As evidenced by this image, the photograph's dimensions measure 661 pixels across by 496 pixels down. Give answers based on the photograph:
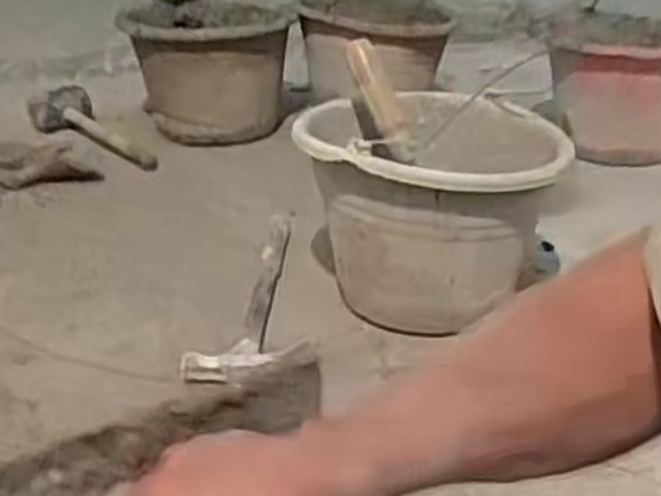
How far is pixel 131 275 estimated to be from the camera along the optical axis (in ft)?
3.629

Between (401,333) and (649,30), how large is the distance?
796 millimetres

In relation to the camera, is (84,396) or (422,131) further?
(422,131)

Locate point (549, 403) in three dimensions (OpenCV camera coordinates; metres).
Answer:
(0.096, 0.068, 0.374)

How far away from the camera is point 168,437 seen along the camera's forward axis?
50.2 centimetres

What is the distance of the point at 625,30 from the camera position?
1.403 m

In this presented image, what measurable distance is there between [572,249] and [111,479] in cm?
79.3

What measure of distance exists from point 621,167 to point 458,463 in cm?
113.7

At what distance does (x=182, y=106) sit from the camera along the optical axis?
1.585m

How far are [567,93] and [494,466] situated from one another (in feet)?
3.165

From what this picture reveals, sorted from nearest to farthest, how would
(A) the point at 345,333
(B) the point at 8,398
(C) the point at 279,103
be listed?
(B) the point at 8,398
(A) the point at 345,333
(C) the point at 279,103

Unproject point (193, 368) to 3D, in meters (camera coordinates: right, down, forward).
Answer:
(-0.130, 0.116, 0.862)

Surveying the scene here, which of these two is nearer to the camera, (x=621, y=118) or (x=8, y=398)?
(x=8, y=398)

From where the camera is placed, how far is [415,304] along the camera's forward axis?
2.941 ft

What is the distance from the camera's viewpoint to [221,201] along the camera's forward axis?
137.3cm

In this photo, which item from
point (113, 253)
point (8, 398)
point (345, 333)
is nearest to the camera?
point (8, 398)

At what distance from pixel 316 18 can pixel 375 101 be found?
0.551m

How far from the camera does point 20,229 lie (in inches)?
45.86

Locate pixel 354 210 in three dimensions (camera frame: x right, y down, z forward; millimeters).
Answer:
(25, -37, 884)

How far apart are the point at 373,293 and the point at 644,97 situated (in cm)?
67.8

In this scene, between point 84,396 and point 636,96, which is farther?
point 636,96

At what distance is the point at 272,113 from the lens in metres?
1.588

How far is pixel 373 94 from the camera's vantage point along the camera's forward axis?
954 mm
